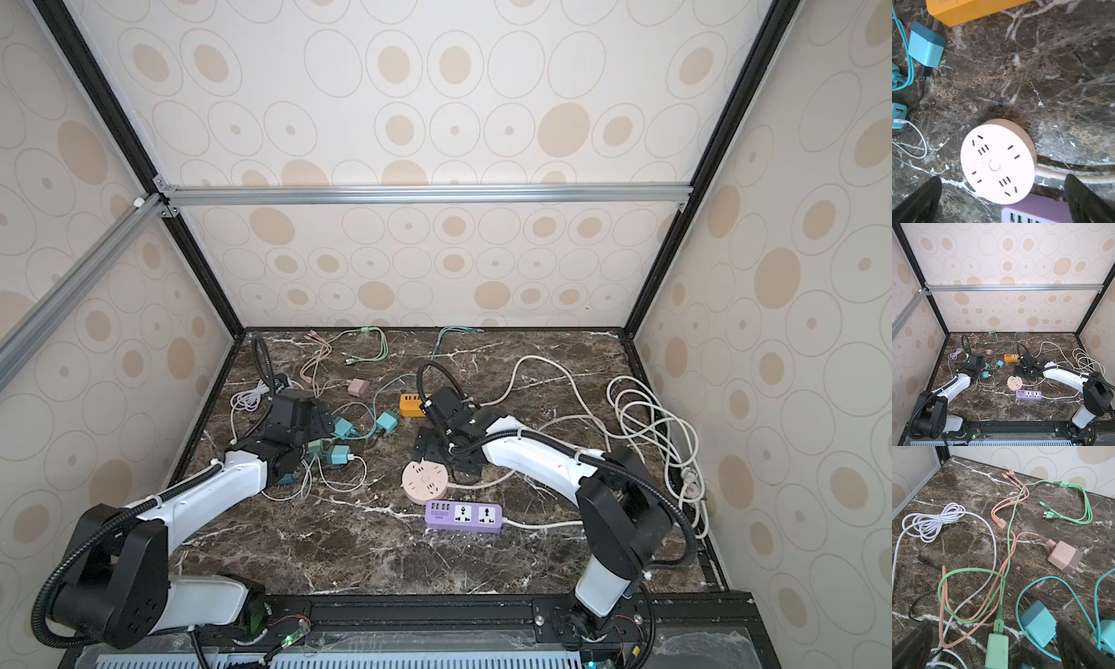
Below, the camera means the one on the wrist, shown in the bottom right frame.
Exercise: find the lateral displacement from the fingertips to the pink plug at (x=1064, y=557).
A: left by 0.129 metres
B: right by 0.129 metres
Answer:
B
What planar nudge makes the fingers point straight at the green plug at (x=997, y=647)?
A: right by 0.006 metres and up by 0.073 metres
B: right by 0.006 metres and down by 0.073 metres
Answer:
B
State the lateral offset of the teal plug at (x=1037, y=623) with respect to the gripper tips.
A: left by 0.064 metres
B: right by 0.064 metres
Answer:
B
